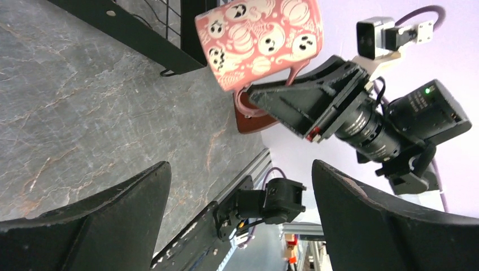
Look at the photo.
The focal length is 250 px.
(1) From the camera, how far is the pink ghost mug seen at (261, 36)?
Solution: Roughly 23.6 cm
(2) Left of the end effector or right of it, where's the pink ghost mug?
Solution: Right
